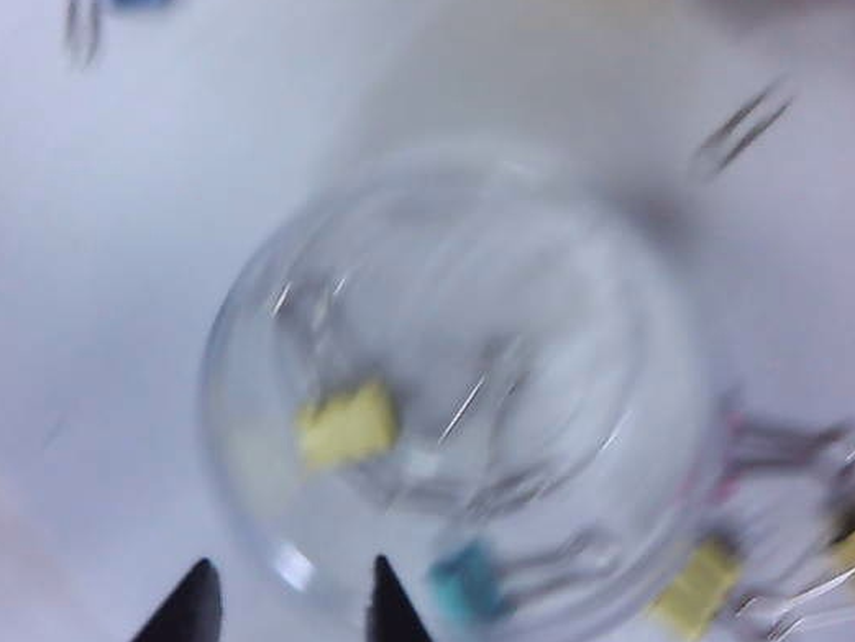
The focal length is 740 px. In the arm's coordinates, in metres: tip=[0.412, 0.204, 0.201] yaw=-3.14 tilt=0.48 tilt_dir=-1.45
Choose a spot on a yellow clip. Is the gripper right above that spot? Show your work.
Yellow clip: at (690, 603)
Spot straight below the gripper: (364, 393)
Error right in the picture ≈ 0.087 m
Error up in the picture ≈ -0.053 m
Picture right, in the arm's axes = (cos(yaw), sin(yaw)) = (cos(-3.14), sin(-3.14)) = (-1.000, -0.002)
Picture up, in the arm's axes = (-sin(yaw), cos(yaw)) = (0.002, -1.000)
Move = error right × picture right + error up × picture up = 0.087 × (-1.000, -0.002) + (-0.053) × (0.002, -1.000) = (-0.087, 0.053) m
Goal = tip + move = (0.412, 0.204) + (-0.087, 0.053) = (0.325, 0.257) m
Length of the move = √((-0.087)² + 0.053²) = 0.102 m
Lined up (within 0.02 m)? 0.102 ≥ 0.02, so no
